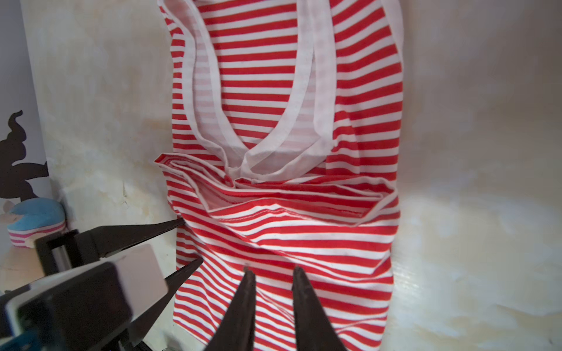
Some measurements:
distance camera to the spot at (x=77, y=220): 0.386 m
farther item, the spot at (x=221, y=19) vs the spot at (x=389, y=62): The spot at (x=221, y=19)
distance from the spot at (x=389, y=62) to the spot at (x=229, y=109): 0.121 m
lens-to-spot at (x=229, y=109) distance: 0.173 m
true distance the spot at (x=77, y=220) to the spot at (x=221, y=19): 0.462 m
the spot at (x=48, y=269) depth (from camera): 0.140 m
depth at the spot at (x=63, y=148): 0.359 m
distance from the spot at (x=48, y=269) to the spot at (x=63, y=148): 0.329 m
